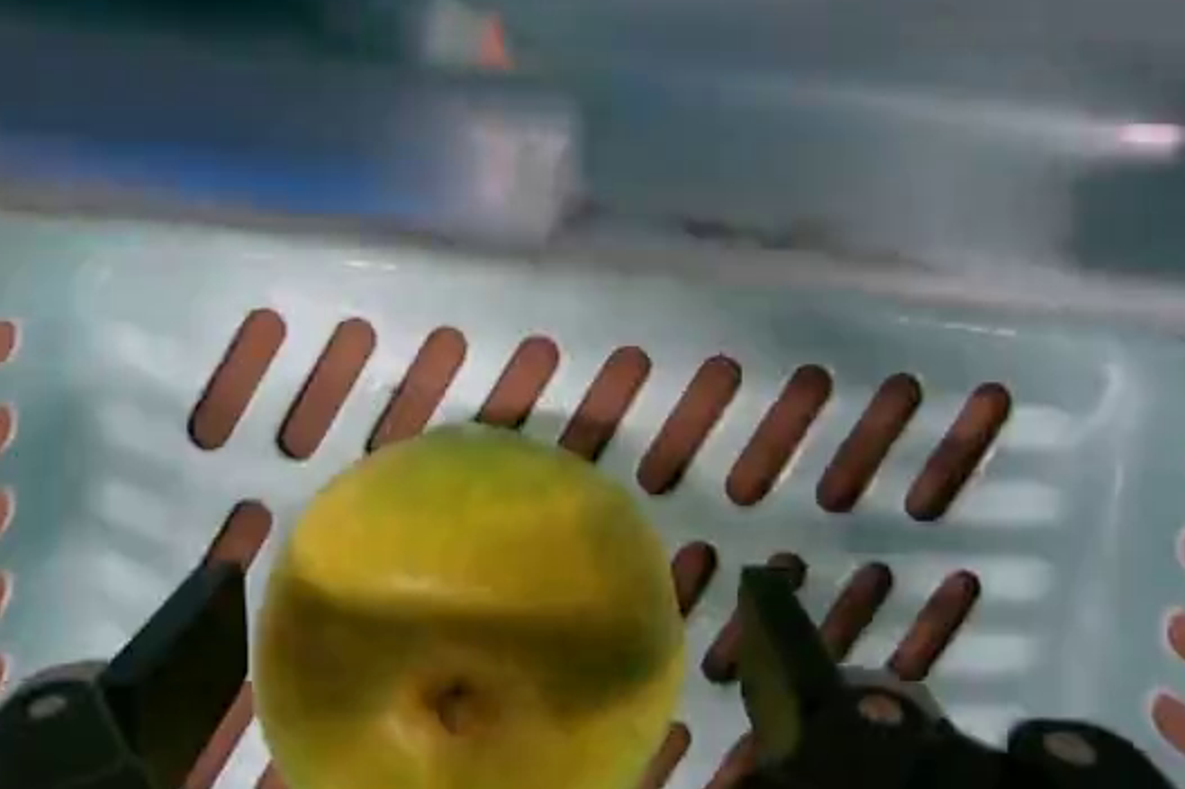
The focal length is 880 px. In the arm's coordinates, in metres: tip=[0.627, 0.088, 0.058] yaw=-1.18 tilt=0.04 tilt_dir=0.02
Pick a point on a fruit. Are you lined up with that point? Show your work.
Fruit: pixel (473, 650)
Where the gripper would land: (497, 580)
Error right in the image ≈ -0.003 m
Error up in the image ≈ -0.005 m
Image right, in the arm's axes = (cos(yaw), sin(yaw)) = (cos(-1.18), sin(-1.18)) = (0.381, -0.925)
Image up, in the arm's axes = (-sin(yaw), cos(yaw)) = (0.925, 0.381)
Move = error right · image right + error up · image up = -0.003 · (0.381, -0.925) + (-0.005) · (0.925, 0.381) = (-0.006, 0.001) m
Target = tip + move = (0.627, 0.088) + (-0.006, 0.001) = (0.621, 0.089) m
Distance to move = √((-0.006)² + 0.001²) = 0.006 m
Lined up (within 0.02 m)? 0.006 < 0.02, so yes
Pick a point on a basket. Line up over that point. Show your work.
Basket: pixel (1006, 493)
Where the gripper would land: (497, 580)
Error right in the image ≈ 0.120 m
Error up in the image ≈ -0.003 m
Image right, in the arm's axes = (cos(yaw), sin(yaw)) = (cos(-1.18), sin(-1.18)) = (0.381, -0.925)
Image up, in the arm's axes = (-sin(yaw), cos(yaw)) = (0.925, 0.381)
Move = error right · image right + error up · image up = 0.120 · (0.381, -0.925) + (-0.003) · (0.925, 0.381) = (0.043, -0.112) m
Target = tip + move = (0.627, 0.088) + (0.043, -0.112) = (0.670, -0.024) m
Distance to move = √(0.043² + (-0.112)²) = 0.120 m
Lined up before moving (within 0.02 m)? 0.120 ≥ 0.02, so no
